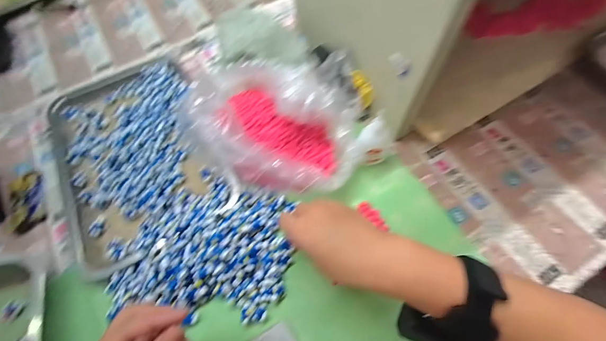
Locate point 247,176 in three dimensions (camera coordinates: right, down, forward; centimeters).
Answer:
(-7.2, 0.7, 38.0)

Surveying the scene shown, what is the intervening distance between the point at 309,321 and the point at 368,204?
0.511ft

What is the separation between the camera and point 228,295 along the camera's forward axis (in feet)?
1.101

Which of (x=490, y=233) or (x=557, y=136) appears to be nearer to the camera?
(x=490, y=233)

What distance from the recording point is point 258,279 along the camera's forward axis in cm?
33.8

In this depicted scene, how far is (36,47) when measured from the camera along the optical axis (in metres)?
0.533

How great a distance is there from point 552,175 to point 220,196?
437mm

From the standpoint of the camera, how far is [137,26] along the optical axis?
0.576 m

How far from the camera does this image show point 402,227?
1.203 ft

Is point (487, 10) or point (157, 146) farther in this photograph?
point (487, 10)

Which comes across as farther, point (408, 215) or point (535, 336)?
point (408, 215)

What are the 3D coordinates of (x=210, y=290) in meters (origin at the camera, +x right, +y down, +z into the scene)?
(-0.107, 0.139, 0.337)

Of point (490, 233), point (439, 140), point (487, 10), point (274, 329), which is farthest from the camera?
point (487, 10)

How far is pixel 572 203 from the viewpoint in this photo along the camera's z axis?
1.211ft

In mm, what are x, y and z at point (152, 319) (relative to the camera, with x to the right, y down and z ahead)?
(-121, 121, 237)

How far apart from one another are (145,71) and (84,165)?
0.587 ft

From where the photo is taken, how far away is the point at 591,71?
0.442 meters

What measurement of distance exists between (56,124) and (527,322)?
2.097ft

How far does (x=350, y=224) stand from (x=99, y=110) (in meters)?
0.470

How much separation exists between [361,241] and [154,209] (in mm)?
272

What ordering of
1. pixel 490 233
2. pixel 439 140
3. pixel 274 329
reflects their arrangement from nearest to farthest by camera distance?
1. pixel 274 329
2. pixel 490 233
3. pixel 439 140

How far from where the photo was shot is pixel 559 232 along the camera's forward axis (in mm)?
354

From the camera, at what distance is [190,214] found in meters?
0.366
